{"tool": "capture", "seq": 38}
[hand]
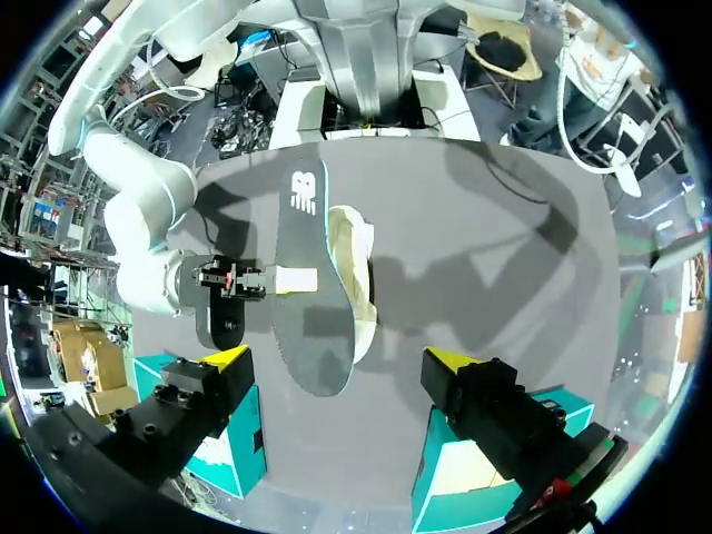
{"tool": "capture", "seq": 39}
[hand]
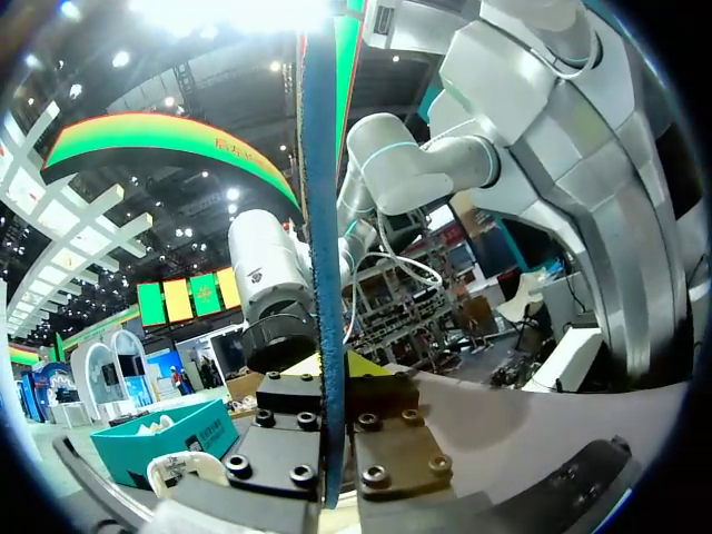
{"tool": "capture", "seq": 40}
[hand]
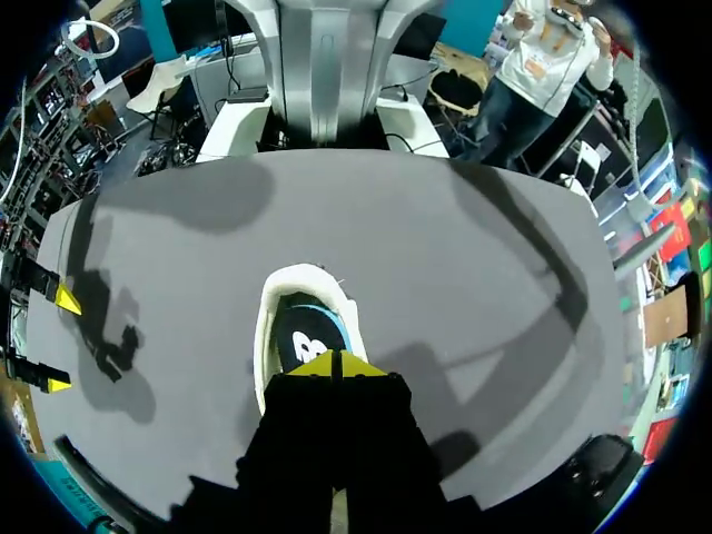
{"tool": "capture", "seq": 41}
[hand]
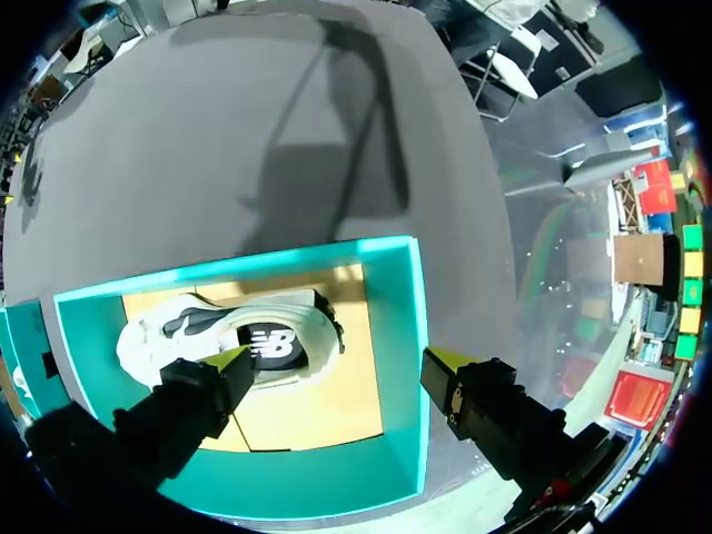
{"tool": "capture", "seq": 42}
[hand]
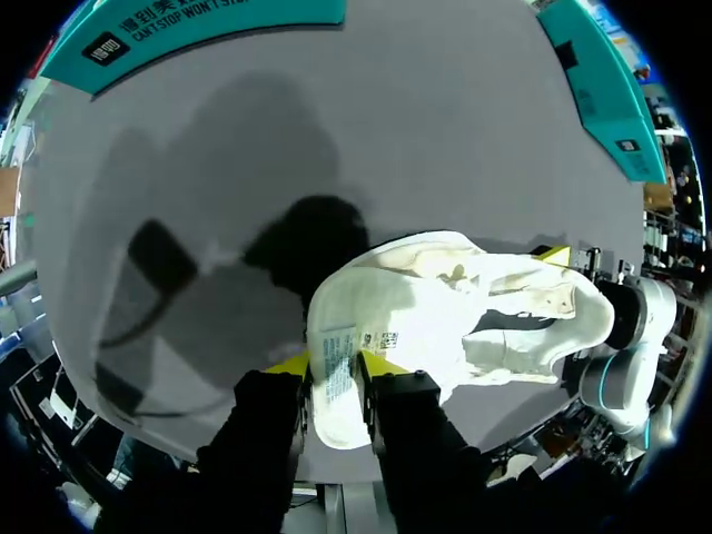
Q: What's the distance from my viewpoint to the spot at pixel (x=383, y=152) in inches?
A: 6.9
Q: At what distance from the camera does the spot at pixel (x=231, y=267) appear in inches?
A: 7.2
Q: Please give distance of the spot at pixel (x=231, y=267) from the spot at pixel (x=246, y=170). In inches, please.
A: 3.3
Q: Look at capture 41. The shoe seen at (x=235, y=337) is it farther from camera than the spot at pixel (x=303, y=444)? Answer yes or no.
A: no
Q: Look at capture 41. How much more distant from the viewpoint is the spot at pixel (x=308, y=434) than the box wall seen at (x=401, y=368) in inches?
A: 2.8
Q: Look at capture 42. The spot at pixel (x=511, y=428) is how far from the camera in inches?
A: 11.2
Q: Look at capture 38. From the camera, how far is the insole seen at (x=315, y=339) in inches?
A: 8.8
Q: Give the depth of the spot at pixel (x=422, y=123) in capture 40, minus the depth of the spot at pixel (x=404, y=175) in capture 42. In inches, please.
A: 21.5
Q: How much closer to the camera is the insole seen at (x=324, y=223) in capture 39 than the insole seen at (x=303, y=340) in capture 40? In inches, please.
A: 3.9
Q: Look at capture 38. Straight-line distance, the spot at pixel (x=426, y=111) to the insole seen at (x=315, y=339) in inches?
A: 36.2
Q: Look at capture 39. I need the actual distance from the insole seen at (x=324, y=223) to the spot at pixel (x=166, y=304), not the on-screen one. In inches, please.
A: 310.2
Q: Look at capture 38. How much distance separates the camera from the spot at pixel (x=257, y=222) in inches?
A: 21.3
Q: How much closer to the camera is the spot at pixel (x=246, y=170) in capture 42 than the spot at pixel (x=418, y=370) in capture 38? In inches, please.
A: 10.2
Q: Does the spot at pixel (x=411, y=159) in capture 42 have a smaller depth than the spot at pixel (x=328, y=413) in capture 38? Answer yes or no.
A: yes
